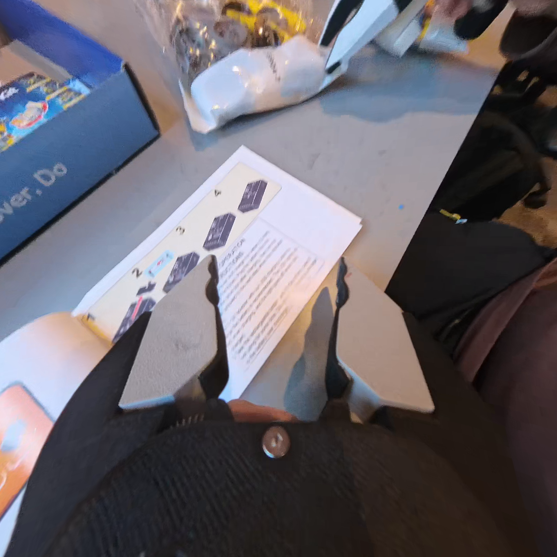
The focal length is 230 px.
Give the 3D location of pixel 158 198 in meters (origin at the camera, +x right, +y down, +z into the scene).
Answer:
(-0.105, -0.070, 0.205)

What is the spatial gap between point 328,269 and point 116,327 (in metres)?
0.161

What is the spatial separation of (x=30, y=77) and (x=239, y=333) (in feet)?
1.094

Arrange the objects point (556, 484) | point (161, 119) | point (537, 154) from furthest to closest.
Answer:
point (537, 154), point (161, 119), point (556, 484)

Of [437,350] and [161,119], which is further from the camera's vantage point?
[161,119]

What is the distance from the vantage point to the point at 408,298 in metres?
0.265

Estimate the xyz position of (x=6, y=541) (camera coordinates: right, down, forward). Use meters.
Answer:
(-0.137, 0.132, 0.117)

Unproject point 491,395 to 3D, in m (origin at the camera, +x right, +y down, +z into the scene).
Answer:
(0.180, 0.099, 0.198)

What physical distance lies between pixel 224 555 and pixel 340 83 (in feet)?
1.115

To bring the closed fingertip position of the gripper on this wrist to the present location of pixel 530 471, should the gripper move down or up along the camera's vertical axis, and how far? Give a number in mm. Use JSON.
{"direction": "down", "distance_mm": 151}

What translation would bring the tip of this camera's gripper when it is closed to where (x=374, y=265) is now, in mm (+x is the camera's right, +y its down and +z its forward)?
(77, 5, 36)

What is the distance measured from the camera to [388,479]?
0.146ft

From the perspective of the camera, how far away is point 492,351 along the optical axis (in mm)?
214

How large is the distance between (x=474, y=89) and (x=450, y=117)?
54 millimetres

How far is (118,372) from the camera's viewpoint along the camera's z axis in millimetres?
68

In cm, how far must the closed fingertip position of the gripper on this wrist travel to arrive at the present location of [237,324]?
5.9

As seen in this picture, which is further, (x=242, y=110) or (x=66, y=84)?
(x=66, y=84)

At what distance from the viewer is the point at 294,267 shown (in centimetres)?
18.4

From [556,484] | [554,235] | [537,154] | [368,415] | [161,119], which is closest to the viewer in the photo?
[368,415]

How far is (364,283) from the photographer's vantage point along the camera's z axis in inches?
4.15

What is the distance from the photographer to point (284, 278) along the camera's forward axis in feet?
0.593

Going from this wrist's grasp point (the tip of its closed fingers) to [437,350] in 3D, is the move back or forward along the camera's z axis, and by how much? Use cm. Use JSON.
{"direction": "back", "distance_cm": 7.8}

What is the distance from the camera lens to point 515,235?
10.54 inches

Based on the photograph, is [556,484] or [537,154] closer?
[556,484]

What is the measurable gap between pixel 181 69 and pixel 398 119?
0.219 m

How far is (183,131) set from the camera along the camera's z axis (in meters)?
0.228

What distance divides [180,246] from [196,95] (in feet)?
0.468
